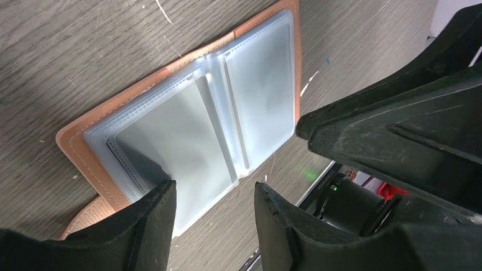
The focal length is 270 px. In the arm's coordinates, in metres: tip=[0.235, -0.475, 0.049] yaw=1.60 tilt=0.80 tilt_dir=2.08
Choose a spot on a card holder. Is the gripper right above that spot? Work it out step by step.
Card holder: at (199, 130)
Going straight down, the gripper lands at: (192, 168)
Offset right in the picture ≈ 0.006 m
Offset up in the picture ≈ 0.024 m
Picture right, in the arm's axes = (cos(yaw), sin(yaw)) = (cos(1.60), sin(1.60)) = (-0.029, 1.000)
Picture up, in the arm's axes = (-sin(yaw), cos(yaw)) = (-1.000, -0.029)
Move = offset right × picture right + offset up × picture up = 0.006 × (-0.029, 1.000) + 0.024 × (-1.000, -0.029) = (-0.024, 0.005) m
Goal = tip + move = (0.235, -0.475) + (-0.024, 0.005) = (0.211, -0.470) m
Length of the move = √((-0.024)² + 0.005²) = 0.025 m
Lined up (within 0.02 m)? 0.025 ≥ 0.02, so no
